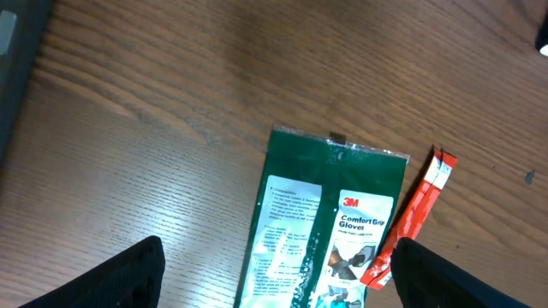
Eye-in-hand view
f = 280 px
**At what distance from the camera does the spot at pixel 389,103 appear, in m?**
0.262 metres

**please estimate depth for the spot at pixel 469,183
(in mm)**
290 millimetres

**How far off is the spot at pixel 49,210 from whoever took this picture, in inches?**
9.2 inches

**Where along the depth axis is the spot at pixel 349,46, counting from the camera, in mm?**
248 millimetres

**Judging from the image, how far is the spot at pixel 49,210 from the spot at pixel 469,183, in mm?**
401 millimetres

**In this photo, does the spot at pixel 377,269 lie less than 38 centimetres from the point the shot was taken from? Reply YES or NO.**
YES

